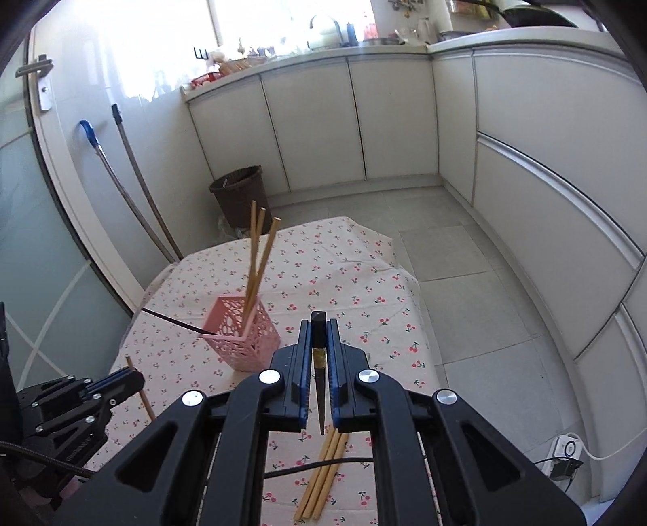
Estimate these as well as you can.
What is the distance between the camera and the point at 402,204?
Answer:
Approximately 1160 mm.
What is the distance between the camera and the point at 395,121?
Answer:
Approximately 1016 mm.
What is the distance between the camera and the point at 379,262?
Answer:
Approximately 478 mm.
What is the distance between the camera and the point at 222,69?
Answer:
Approximately 930 mm.
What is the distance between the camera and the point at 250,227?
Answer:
Approximately 1120 mm.
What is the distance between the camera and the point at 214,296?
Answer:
Approximately 488 mm.
